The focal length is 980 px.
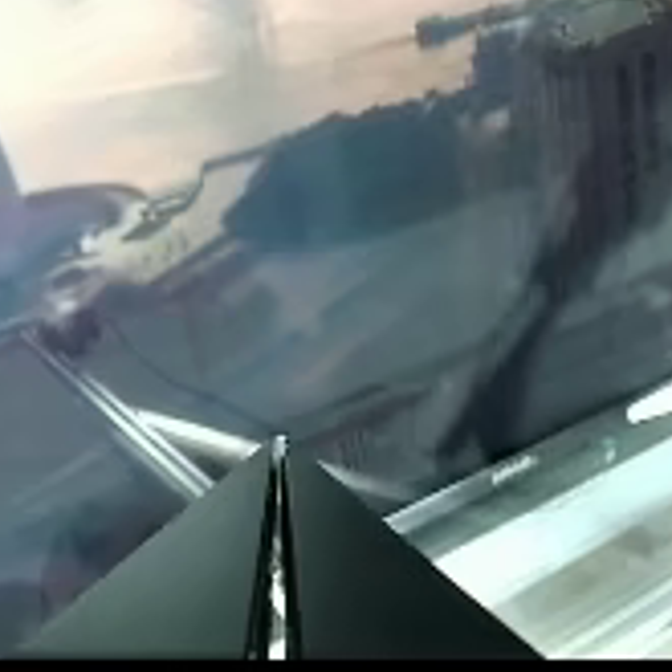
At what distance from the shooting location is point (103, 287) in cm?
35.6

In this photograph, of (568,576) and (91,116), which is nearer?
(91,116)

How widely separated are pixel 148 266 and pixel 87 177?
42 millimetres

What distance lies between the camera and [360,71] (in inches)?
15.33

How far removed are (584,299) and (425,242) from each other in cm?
10.8

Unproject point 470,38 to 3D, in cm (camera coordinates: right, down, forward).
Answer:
(5.6, -12.5, 41.4)

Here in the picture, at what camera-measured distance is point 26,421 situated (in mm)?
356

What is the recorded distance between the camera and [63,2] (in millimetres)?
320

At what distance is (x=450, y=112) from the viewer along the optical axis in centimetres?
41.8

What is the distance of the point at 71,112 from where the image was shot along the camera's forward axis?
332 mm

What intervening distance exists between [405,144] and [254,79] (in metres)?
0.076

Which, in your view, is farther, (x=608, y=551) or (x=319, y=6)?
(x=608, y=551)

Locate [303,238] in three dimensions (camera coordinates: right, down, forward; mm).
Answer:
(-13, -40, 397)

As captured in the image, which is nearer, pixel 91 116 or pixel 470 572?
pixel 91 116

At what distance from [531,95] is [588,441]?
0.189 meters

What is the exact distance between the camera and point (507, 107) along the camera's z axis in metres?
0.434

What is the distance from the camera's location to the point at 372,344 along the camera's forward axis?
0.431 metres

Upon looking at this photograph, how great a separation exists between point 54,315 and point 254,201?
0.089 meters

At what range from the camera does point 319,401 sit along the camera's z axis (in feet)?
1.392

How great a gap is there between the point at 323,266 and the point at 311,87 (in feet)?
0.239

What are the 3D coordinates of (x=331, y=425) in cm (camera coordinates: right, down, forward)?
(-0.2, 3.9, 43.2)
